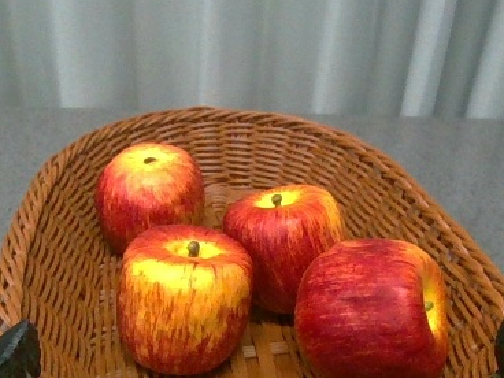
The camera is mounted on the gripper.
In this wrist-cam shot, is the wicker basket at <52, 218> right of the fingers? Answer yes or no.
No.
How far should the end effector advance along its axis to be level with the wicker basket at <52, 218>? Roughly is fine. Tell me briefly.
About 21 centimetres, forward only.
